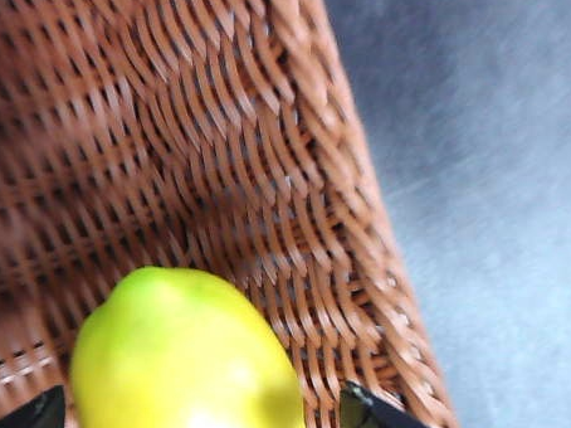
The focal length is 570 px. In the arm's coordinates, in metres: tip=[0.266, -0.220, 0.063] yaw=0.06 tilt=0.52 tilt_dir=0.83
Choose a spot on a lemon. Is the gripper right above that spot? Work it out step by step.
Lemon: pixel (188, 408)
Where the gripper would land: (204, 403)
Gap right in the image ≈ -0.007 m
Gap up in the image ≈ 0.000 m
Image right, in the arm's axes = (cos(yaw), sin(yaw)) = (cos(0.06), sin(0.06)) = (0.998, 0.060)
Image up, in the arm's axes = (-sin(yaw), cos(yaw)) = (-0.060, 0.998)
Move = gap right · image right + gap up · image up = -0.007 · (0.998, 0.060) + 0.000 · (-0.060, 0.998) = (-0.007, 0.000) m
New position = tip + move = (0.266, -0.220) + (-0.007, 0.000) = (0.259, -0.220) m
Distance to move = √((-0.007)² + 0.000²) = 0.007 m
Lined up (within 0.02 m)? 0.007 < 0.02, so yes
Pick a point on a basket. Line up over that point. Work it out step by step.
Basket: pixel (44, 174)
Where the gripper would land: (204, 403)
Gap right in the image ≈ -0.030 m
Gap up in the image ≈ 0.060 m
Image right, in the arm's axes = (cos(yaw), sin(yaw)) = (cos(0.06), sin(0.06)) = (0.998, 0.060)
Image up, in the arm's axes = (-sin(yaw), cos(yaw)) = (-0.060, 0.998)
Move = gap right · image right + gap up · image up = -0.030 · (0.998, 0.060) + 0.060 · (-0.060, 0.998) = (-0.034, 0.058) m
New position = tip + move = (0.266, -0.220) + (-0.034, 0.058) = (0.232, -0.162) m
Distance to move = √((-0.034)² + 0.058²) = 0.067 m
Lined up to begin with (within 0.02 m)? 0.067 ≥ 0.02, so no
